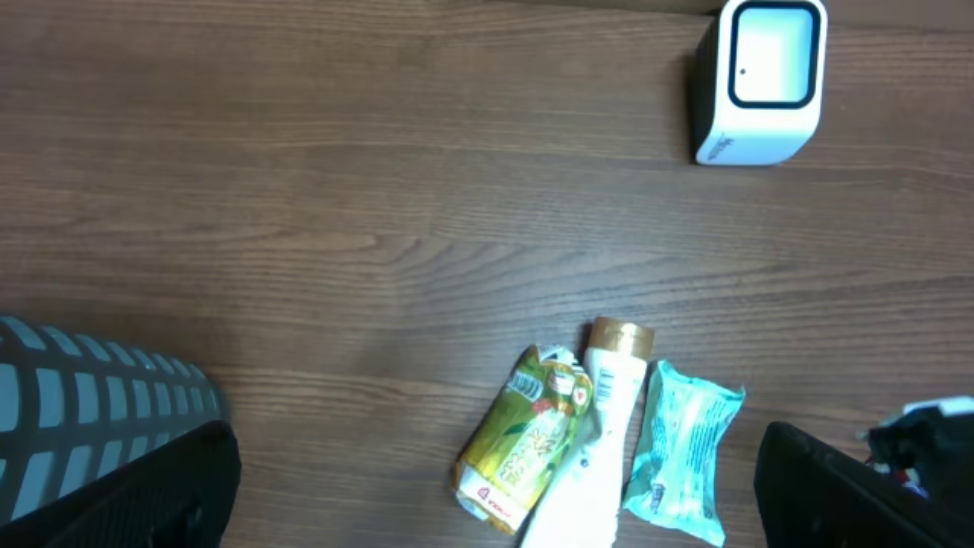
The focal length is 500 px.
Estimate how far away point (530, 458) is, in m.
0.360
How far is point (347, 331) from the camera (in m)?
0.422
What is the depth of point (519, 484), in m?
0.356
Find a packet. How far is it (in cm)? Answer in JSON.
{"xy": [509, 461], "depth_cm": 35.9}
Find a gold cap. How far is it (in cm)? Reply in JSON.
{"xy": [624, 337], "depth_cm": 37.5}
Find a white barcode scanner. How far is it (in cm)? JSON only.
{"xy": [758, 67], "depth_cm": 40.2}
